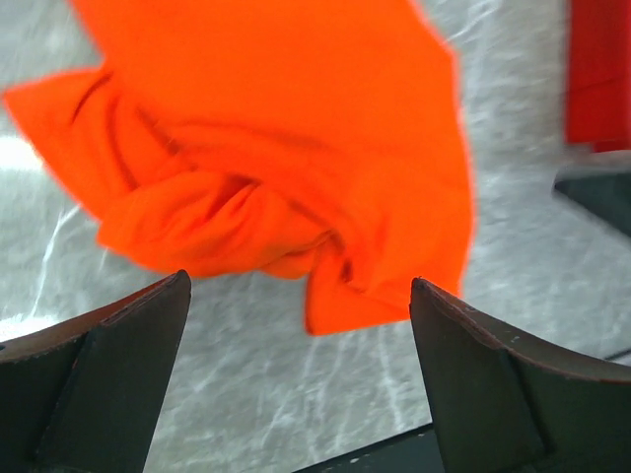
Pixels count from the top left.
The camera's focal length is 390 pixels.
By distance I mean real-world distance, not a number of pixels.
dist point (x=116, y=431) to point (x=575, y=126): 52.1 cm
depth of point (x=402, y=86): 31.6 cm
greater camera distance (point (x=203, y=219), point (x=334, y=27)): Point (x=334, y=27)
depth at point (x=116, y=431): 9.6 cm
